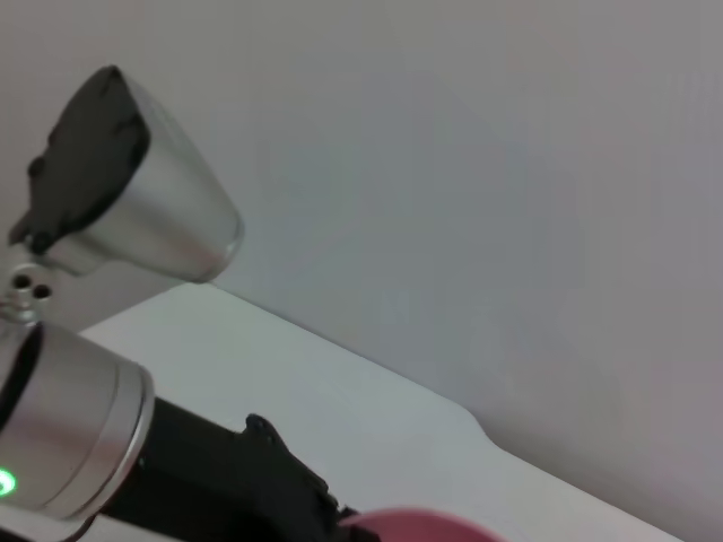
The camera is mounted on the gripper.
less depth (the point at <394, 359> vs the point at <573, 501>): The point at <573, 501>
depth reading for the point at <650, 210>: 41.9 centimetres
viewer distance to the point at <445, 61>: 47.9 centimetres
